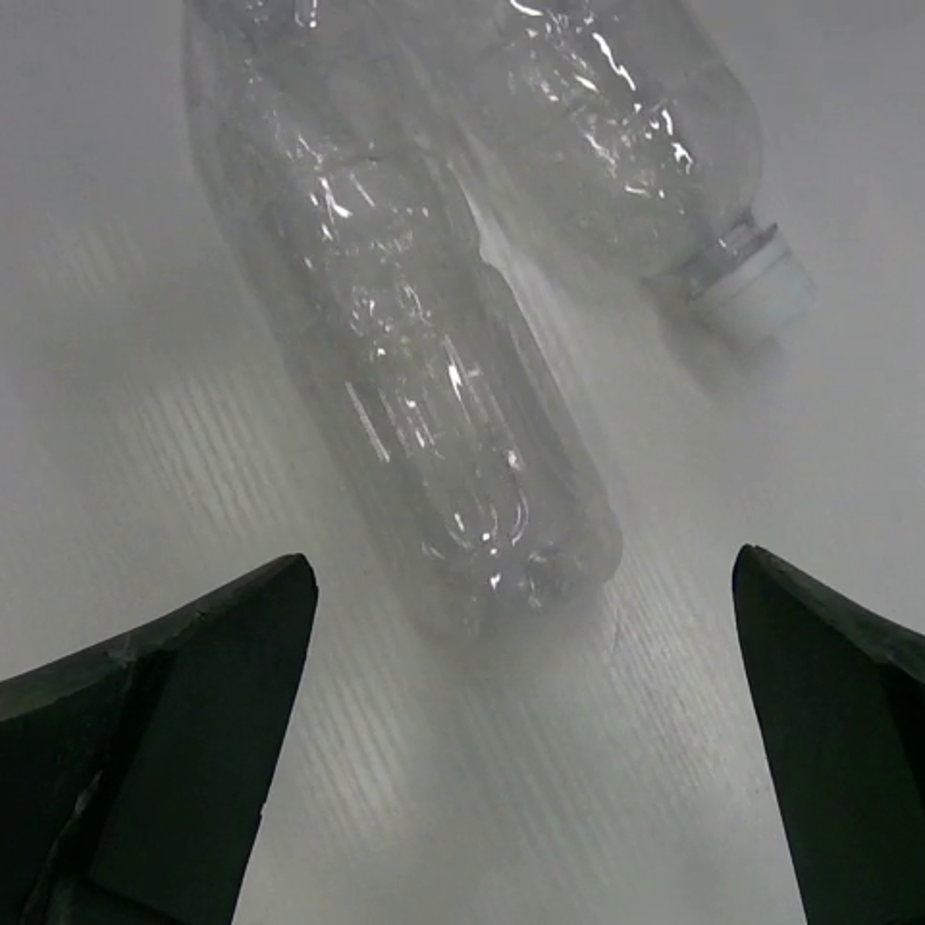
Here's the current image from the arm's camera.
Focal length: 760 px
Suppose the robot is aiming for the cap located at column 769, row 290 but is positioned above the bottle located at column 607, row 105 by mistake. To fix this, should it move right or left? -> right
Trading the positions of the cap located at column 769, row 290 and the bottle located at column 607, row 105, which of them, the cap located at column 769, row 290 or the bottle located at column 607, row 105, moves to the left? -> the cap
